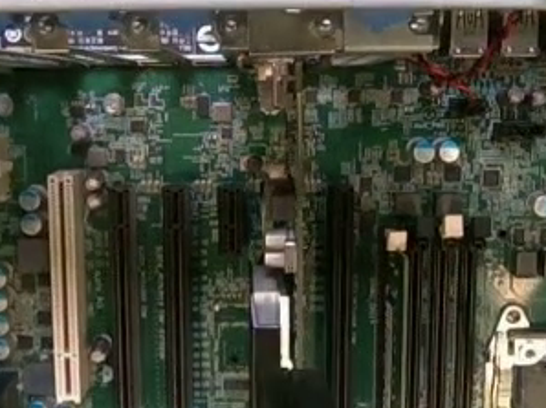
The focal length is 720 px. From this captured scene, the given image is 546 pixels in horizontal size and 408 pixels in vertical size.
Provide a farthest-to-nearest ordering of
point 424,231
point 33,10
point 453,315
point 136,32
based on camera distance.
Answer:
point 453,315, point 424,231, point 136,32, point 33,10

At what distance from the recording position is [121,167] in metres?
0.268

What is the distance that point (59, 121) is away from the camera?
0.265 metres

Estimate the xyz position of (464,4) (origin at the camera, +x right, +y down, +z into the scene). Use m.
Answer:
(0.031, -0.032, 0.117)

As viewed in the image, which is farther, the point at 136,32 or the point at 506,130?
the point at 506,130

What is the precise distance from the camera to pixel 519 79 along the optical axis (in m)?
0.268

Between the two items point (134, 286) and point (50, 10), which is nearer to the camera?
point (50, 10)

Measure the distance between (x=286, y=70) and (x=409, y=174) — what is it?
0.198ft

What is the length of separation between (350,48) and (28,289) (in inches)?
6.80

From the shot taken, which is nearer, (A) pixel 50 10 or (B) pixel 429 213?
(A) pixel 50 10

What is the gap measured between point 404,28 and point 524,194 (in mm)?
141

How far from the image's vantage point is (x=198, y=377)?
282mm

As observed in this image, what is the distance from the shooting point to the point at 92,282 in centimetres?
27.4

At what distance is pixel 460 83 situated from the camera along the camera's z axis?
26.3 centimetres

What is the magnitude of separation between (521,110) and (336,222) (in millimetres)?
80

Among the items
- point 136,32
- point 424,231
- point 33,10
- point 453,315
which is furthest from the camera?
point 453,315

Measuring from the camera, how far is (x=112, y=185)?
0.873 feet

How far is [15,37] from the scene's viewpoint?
15.3 centimetres

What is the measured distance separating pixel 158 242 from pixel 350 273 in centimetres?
7.3

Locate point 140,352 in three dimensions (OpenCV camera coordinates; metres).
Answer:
(-0.051, 0.057, 0.278)

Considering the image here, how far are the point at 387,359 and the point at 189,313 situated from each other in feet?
0.256

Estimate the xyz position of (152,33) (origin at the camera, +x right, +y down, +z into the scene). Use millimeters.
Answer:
(-26, -37, 155)

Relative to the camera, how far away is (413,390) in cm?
28.4
